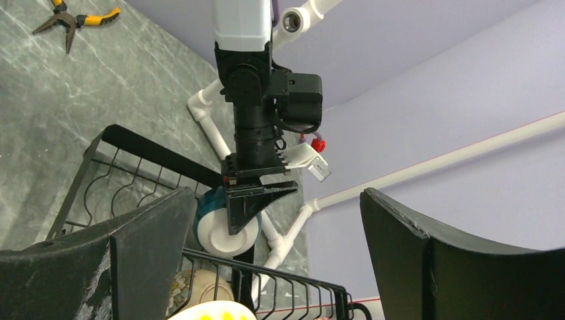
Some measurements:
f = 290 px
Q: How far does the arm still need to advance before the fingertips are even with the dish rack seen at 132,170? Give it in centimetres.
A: 19.8 centimetres
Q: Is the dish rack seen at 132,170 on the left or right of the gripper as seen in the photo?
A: left
